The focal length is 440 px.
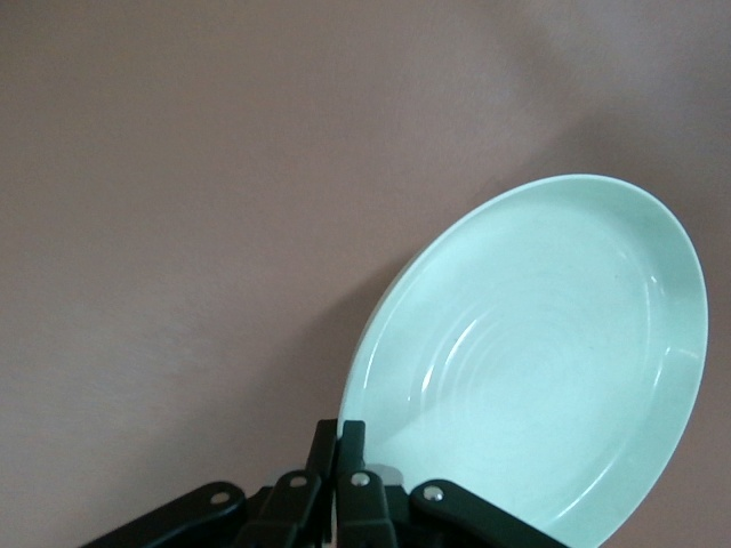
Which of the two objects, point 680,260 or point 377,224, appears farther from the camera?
point 377,224

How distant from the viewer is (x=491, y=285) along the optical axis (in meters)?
0.162

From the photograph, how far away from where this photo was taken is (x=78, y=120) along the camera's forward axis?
0.846ft

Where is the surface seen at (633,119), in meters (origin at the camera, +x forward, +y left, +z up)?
(0.263, -0.158, 0.096)

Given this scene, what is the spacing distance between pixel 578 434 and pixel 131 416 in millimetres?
262

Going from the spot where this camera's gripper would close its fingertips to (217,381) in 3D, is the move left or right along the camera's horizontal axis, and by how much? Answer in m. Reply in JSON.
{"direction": "left", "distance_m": 0.086}

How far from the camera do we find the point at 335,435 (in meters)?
0.149

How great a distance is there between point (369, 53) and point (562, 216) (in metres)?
0.157

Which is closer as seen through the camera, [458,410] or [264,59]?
[458,410]

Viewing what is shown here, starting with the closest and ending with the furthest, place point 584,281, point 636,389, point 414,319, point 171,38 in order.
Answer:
point 414,319 < point 584,281 < point 636,389 < point 171,38

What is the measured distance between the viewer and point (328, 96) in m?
0.258

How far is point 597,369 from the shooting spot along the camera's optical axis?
19.4 centimetres

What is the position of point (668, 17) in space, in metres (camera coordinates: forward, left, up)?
(0.256, -0.174, 0.152)

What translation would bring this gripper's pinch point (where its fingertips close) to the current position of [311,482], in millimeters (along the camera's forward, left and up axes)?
(-47, 5, 8)

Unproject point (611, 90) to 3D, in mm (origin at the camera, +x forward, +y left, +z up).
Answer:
(260, -144, 112)

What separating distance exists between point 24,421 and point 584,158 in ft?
1.275

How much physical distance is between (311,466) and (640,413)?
17.0cm

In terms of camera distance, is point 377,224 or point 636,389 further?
point 377,224

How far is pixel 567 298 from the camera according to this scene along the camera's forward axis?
17.7cm

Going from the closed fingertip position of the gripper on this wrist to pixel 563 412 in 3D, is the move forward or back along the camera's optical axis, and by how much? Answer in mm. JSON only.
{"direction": "forward", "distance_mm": 29}

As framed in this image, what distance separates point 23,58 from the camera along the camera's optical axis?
0.253m

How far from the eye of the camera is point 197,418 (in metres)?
0.284

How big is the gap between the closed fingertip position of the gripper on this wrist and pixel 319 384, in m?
0.120

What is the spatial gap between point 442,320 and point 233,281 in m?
0.158

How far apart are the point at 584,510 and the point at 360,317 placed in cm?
15.4

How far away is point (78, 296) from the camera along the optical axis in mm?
272

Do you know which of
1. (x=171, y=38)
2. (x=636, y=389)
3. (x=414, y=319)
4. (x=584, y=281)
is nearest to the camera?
(x=414, y=319)
